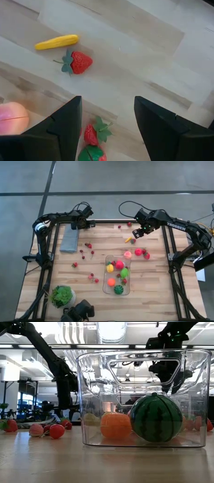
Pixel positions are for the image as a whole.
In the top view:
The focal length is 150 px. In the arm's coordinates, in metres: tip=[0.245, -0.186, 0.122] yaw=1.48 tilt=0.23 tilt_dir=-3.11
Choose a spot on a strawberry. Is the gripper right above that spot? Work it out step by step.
Strawberry: pixel (77, 62)
Spot straight below the gripper: (106, 77)
Gap right in the picture ≈ -0.040 m
Gap up in the picture ≈ 0.025 m
Picture right, in the arm's axes = (cos(yaw), sin(yaw)) = (cos(1.48), sin(1.48)) = (0.091, 0.996)
Picture up, in the arm's axes = (-sin(yaw), cos(yaw)) = (-0.996, 0.091)
Move = gap right * picture right + gap up * picture up = -0.040 * (0.091, 0.996) + 0.025 * (-0.996, 0.091) = (-0.029, -0.038) m
Target = tip + move = (0.245, -0.186) + (-0.029, -0.038) = (0.216, -0.224) m
Distance to move = sqrt((-0.029)^2 + (-0.038)^2) = 0.048 m
Lined up (within 0.02 m)? 0.048 >= 0.02, so no
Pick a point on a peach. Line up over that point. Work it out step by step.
Peach: pixel (7, 118)
Spot straight below the gripper: (106, 77)
Gap right in the picture ≈ -0.135 m
Gap up in the picture ≈ -0.051 m
Picture right, in the arm's axes = (cos(yaw), sin(yaw)) = (cos(1.48), sin(1.48)) = (0.091, 0.996)
Picture up, in the arm's axes = (-sin(yaw), cos(yaw)) = (-0.996, 0.091)
Move = gap right * picture right + gap up * picture up = -0.135 * (0.091, 0.996) + (-0.051) * (-0.996, 0.091) = (0.039, -0.139) m
Target = tip + move = (0.245, -0.186) + (0.039, -0.139) = (0.284, -0.325) m
Distance to move = sqrt(0.039^2 + (-0.139)^2) = 0.144 m
Lined up already (within 0.02 m)? 0.144 >= 0.02, so no
